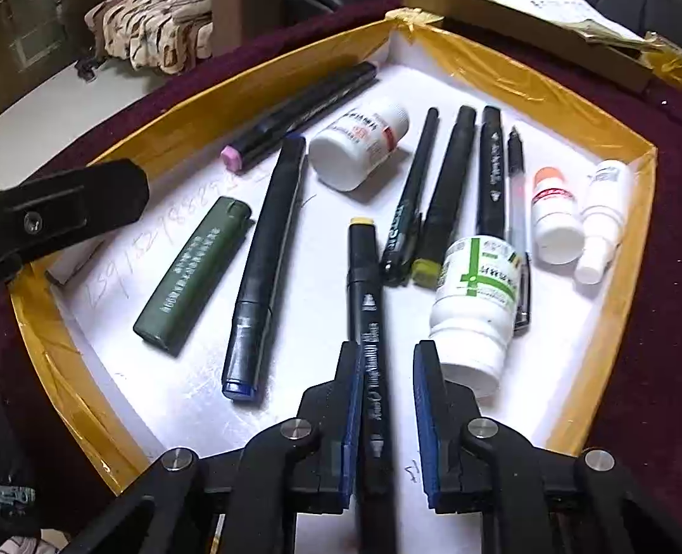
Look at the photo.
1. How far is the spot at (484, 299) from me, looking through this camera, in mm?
Around 130 millimetres
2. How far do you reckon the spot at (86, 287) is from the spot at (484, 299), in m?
Around 0.178 metres
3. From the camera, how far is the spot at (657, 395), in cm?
Around 14.0 centimetres
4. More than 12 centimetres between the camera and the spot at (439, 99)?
Yep
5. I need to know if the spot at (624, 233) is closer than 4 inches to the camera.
Nope
